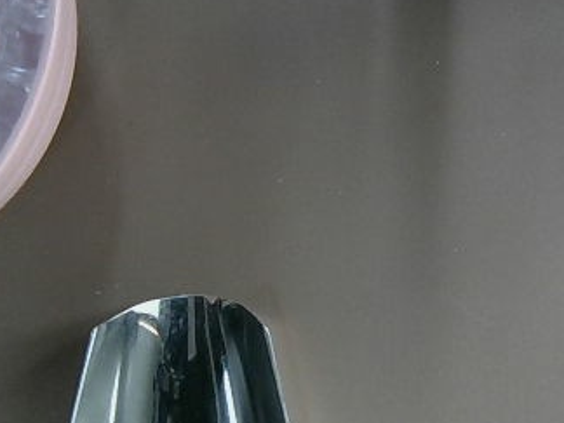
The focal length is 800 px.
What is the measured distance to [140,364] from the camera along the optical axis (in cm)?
31.8

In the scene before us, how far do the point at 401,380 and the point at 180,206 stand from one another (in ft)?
0.383

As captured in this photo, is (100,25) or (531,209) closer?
(531,209)

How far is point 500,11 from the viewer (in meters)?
0.336

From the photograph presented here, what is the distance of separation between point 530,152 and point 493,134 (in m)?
0.017

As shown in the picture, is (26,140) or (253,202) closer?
(26,140)

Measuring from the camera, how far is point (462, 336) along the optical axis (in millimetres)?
327

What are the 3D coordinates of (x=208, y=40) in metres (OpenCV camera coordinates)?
(-0.030, -0.071, 0.346)

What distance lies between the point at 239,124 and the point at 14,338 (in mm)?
128

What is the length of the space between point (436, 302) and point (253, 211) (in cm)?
8.5

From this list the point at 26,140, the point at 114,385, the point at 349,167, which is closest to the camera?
the point at 26,140

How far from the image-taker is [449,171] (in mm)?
333

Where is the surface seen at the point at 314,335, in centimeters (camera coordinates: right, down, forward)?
(1.3, 5.1, 33.2)

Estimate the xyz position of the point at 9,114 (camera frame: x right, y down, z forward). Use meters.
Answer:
(-0.091, -0.032, 0.285)

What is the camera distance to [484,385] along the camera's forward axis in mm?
324

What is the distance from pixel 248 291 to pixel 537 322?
121mm

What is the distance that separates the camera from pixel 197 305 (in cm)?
33.1

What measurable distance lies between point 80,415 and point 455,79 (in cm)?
20.1

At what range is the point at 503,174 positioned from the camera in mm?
331

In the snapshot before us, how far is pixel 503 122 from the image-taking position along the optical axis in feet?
1.091

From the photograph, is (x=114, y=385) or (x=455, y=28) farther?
(x=455, y=28)

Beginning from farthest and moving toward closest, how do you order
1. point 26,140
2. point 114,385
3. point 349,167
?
point 349,167
point 114,385
point 26,140

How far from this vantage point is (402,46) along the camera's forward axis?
13.34 inches
